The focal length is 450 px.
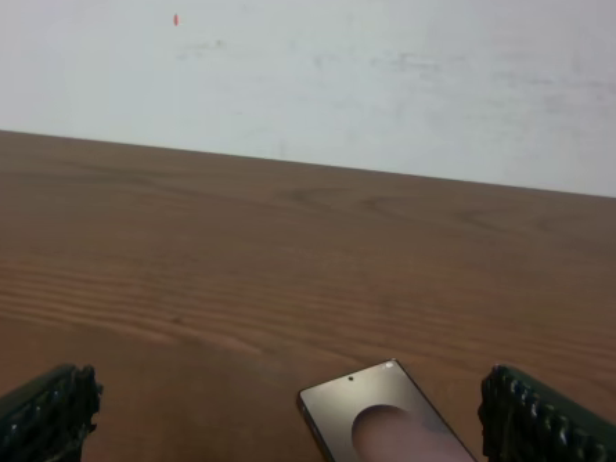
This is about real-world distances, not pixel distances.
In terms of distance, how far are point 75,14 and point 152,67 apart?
0.11 metres

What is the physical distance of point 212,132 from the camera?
23.67 inches

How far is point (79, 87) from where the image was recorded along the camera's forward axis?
1.895 ft

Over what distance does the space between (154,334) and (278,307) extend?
0.320 ft

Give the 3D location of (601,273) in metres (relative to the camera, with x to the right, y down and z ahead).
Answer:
(0.291, 0.042, 0.455)

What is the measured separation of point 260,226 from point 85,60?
0.33 meters

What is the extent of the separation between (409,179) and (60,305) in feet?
1.44

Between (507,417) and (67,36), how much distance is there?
0.64 meters

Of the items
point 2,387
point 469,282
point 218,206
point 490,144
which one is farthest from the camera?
point 490,144

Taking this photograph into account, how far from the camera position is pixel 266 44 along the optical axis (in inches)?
21.29

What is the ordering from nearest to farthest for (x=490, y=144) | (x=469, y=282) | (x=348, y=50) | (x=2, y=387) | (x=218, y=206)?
(x=2, y=387)
(x=469, y=282)
(x=218, y=206)
(x=348, y=50)
(x=490, y=144)

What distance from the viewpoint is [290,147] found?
1.991 ft

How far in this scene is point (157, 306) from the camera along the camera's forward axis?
13.68 inches

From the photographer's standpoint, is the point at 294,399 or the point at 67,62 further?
the point at 67,62

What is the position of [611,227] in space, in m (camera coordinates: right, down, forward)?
(0.360, -0.004, 0.545)

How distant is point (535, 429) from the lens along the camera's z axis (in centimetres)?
7.9

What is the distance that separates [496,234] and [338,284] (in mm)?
213

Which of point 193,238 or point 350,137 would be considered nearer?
point 193,238

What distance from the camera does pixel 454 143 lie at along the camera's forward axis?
59.4cm

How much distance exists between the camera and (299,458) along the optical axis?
25.4 centimetres

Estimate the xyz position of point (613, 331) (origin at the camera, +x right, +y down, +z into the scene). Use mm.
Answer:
(255, 84, 381)

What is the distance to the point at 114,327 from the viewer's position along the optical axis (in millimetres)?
324
